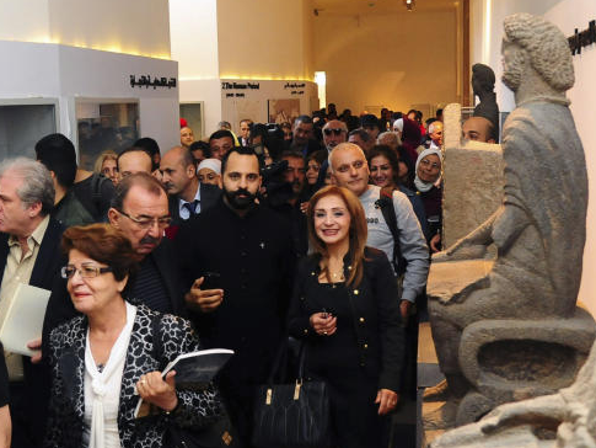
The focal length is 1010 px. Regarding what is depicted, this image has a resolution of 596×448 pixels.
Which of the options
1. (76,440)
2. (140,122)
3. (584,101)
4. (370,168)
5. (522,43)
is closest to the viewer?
(76,440)

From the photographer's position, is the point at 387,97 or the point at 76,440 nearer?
the point at 76,440

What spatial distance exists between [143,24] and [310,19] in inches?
673

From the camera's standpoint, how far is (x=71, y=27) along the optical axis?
8.21m

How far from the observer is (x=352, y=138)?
10.6 metres

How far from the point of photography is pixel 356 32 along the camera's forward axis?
34.3m

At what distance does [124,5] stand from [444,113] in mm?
3459

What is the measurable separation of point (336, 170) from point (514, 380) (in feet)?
6.67

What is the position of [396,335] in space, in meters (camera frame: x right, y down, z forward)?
(0.47, 0.53, 4.88)

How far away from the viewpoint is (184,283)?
16.6ft

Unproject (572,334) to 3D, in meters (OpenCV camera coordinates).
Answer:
(1.03, 0.42, 3.94)

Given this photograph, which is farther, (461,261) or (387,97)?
(387,97)

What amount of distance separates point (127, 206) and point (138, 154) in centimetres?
245

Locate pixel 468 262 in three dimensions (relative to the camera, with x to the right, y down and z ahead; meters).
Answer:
(0.77, 0.18, 4.68)

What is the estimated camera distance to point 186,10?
1800 cm

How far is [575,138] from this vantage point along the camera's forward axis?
3846 millimetres

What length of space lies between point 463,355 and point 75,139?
15.4 feet

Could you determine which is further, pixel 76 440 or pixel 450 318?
pixel 450 318

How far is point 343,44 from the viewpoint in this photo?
34.3 metres

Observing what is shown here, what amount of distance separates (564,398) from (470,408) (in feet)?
6.65

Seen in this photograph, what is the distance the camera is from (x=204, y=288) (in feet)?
16.5

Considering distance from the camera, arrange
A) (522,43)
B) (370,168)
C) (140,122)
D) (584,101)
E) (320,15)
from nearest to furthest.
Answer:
(522,43) < (584,101) < (370,168) < (140,122) < (320,15)

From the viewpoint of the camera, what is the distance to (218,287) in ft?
16.7
